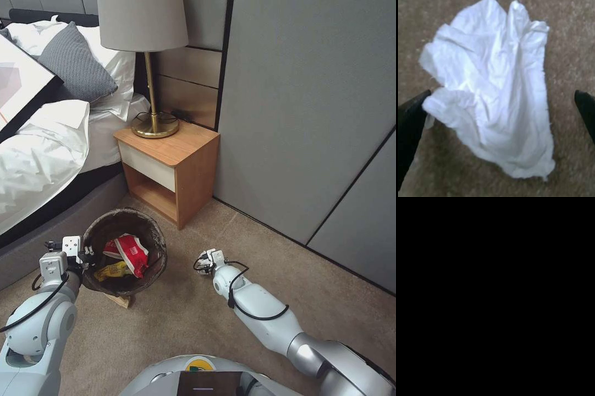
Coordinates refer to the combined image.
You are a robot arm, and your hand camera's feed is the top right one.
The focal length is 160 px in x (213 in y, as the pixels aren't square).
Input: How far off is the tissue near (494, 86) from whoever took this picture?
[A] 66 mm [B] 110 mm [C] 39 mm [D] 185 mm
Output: [B]
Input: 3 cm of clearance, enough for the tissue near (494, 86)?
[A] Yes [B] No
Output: [B]
